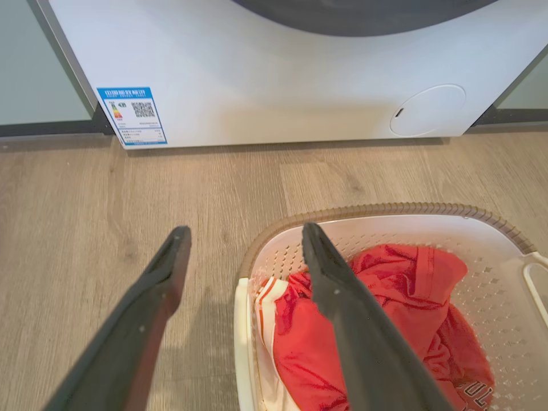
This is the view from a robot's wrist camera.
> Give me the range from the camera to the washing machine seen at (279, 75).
Roughly 35.3 centimeters from the viewpoint.
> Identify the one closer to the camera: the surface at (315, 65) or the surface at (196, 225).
The surface at (315, 65).
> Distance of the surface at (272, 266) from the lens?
Maybe 31.3 centimeters.
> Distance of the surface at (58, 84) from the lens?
Its depth is about 32.7 centimeters.
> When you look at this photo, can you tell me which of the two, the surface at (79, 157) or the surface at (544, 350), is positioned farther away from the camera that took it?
The surface at (79, 157), I'd say.
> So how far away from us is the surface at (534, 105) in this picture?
It's roughly 50.7 centimeters from the lens.
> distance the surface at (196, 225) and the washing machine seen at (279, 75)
About 24.3 centimeters, straight-line.
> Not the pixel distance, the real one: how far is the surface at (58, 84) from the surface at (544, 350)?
60.6 centimeters or so.
